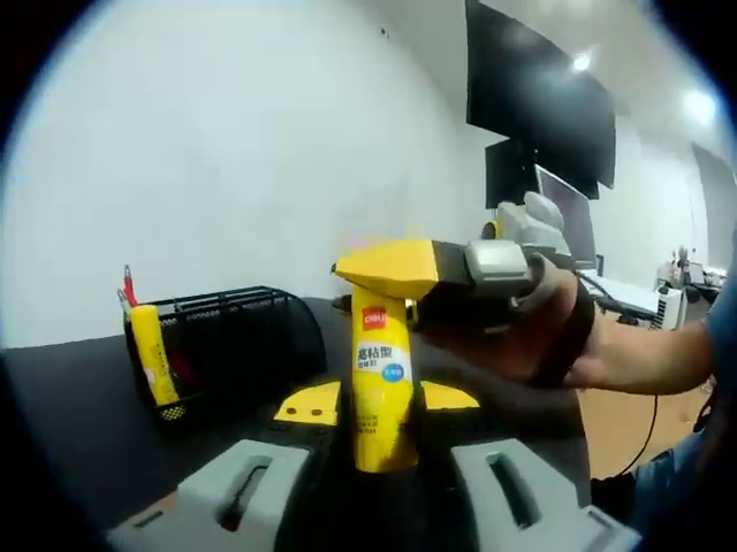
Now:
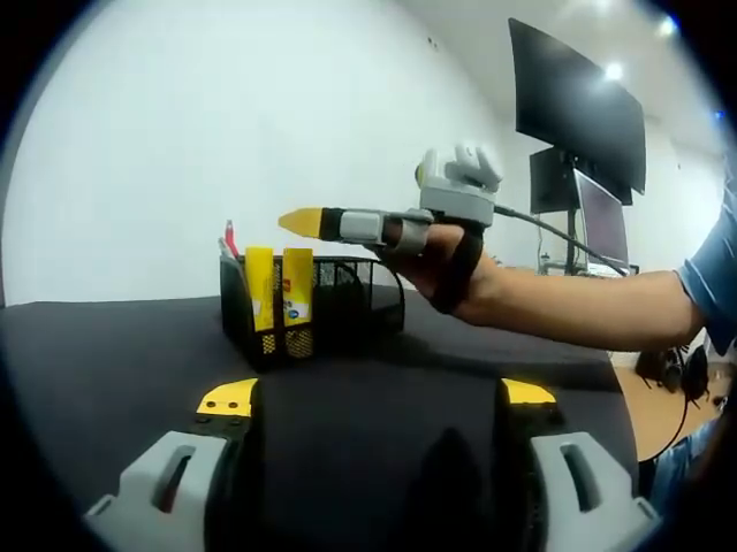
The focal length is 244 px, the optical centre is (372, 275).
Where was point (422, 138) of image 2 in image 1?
[366, 135]
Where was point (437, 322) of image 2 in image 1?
hidden
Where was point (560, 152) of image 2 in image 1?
[518, 145]
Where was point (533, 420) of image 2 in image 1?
on the gripper
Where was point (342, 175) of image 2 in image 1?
[273, 182]
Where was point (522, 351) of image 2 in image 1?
hidden
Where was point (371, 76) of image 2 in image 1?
[311, 71]
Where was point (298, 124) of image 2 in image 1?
[225, 130]
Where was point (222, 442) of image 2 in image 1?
on the gripper
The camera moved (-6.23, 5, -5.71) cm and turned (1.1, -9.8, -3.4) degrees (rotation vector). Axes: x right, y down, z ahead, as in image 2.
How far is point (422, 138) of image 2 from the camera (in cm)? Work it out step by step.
Match in image 1: (366, 135)
Lens distortion: too large to triangulate
Estimated depth ≈ 101.6 cm
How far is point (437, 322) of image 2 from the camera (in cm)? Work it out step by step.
Match in image 1: hidden, so can't triangulate
Estimated depth ≈ 39.9 cm
